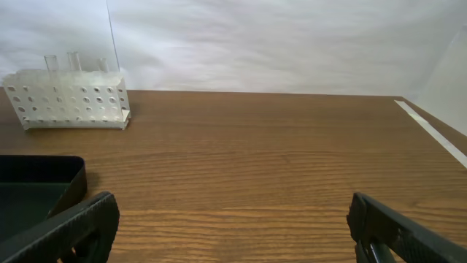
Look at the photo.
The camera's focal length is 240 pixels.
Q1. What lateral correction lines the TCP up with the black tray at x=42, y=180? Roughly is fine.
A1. I'd say 27 centimetres to the left.

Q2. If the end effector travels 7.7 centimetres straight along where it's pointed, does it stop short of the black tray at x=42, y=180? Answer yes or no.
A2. Yes

